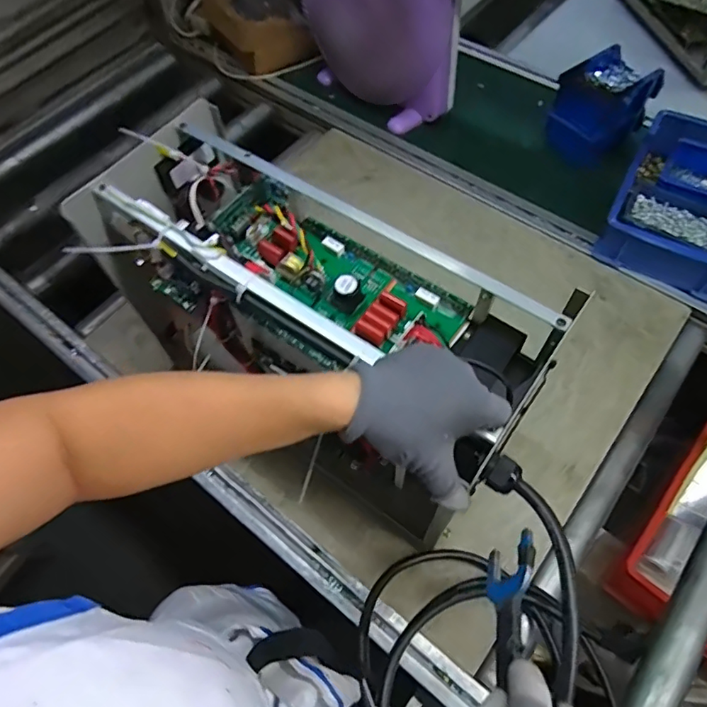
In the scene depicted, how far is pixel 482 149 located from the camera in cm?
95.8

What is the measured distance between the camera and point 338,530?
2.141ft

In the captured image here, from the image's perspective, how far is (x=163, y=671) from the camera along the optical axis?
20.8 centimetres

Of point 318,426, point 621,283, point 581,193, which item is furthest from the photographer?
point 581,193

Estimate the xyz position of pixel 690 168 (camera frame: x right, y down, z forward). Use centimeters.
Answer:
(54.4, -29.8, 83.8)

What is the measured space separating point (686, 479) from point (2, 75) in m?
1.442

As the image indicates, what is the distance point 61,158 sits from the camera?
108.7cm

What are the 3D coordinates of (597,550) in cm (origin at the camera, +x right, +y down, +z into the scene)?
(39.5, 31.9, 84.1)

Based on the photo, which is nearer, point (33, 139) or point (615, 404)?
point (615, 404)

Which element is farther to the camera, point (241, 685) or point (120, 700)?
point (241, 685)

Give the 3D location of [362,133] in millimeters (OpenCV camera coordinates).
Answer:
(17, -420, 992)

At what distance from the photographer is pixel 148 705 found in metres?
0.191

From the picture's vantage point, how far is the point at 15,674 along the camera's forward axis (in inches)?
6.84

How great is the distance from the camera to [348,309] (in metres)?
0.475

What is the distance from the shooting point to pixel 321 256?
51.6 cm

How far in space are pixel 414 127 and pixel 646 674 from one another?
92.3cm

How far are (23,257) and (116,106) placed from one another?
40.7cm

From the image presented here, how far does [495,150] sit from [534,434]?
1.782ft

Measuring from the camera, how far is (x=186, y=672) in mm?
215

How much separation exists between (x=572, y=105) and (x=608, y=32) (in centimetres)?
41.7

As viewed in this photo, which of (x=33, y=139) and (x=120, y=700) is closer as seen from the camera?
(x=120, y=700)

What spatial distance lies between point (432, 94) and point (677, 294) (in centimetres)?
54.9

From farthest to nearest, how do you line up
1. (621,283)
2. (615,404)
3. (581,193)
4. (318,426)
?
(581,193) > (621,283) > (615,404) > (318,426)
